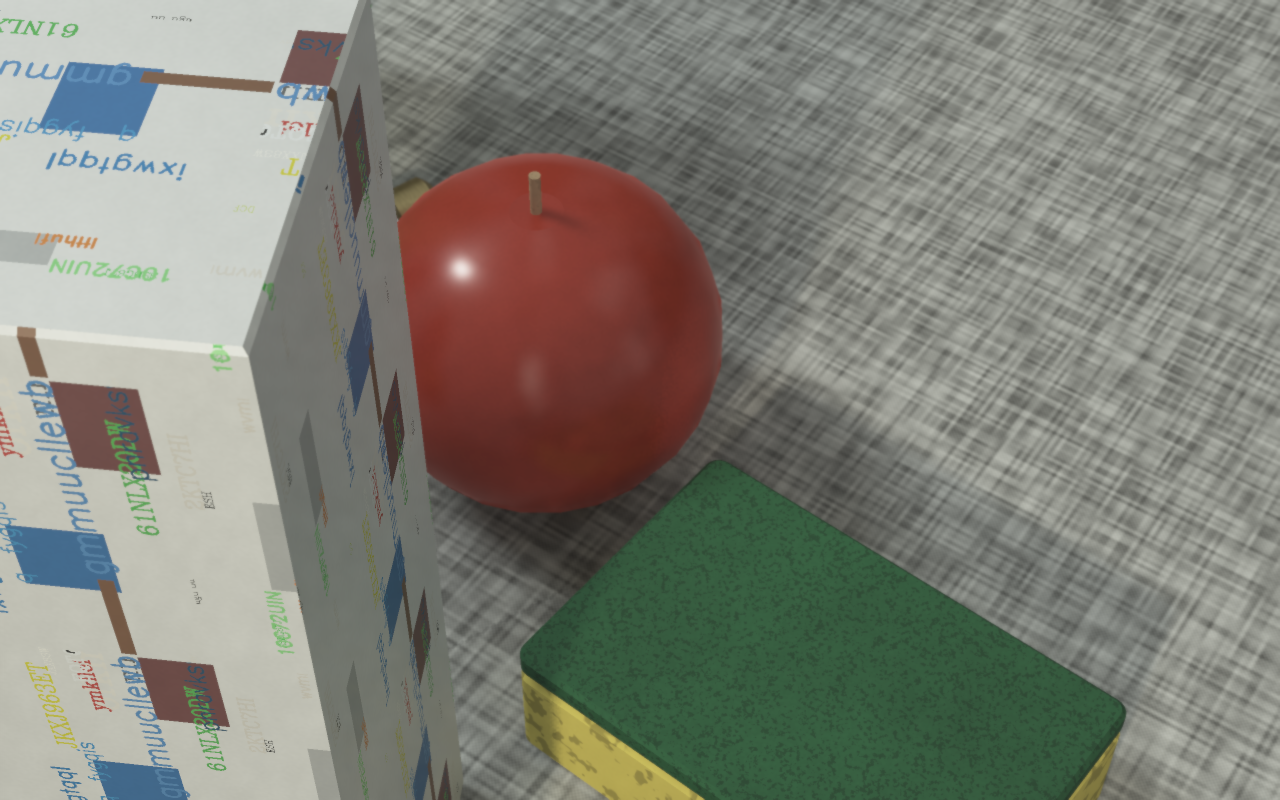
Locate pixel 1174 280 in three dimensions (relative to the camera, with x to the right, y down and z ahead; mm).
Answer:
(137, -31, 527)

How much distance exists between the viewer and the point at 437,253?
433 millimetres

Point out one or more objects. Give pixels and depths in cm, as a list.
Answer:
- sponge [797,672]: 40.9 cm

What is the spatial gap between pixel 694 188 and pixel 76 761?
0.936 feet

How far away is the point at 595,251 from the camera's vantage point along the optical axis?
0.43 meters

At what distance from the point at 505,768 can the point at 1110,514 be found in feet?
0.50

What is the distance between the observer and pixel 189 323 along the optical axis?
9.20 inches

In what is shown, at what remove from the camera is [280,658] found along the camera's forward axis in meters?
0.28

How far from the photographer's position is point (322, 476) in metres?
0.27

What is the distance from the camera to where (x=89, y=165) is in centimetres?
25.1

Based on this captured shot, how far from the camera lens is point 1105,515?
477 millimetres

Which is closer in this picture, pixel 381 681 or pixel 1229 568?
pixel 381 681

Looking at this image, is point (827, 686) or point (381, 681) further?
point (827, 686)

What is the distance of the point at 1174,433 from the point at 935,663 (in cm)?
11.7

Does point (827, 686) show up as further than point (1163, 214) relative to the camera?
No

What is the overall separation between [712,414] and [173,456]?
0.26 m

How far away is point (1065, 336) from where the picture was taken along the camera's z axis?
514mm

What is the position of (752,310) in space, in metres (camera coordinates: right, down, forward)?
(0.028, -0.023, 0.520)
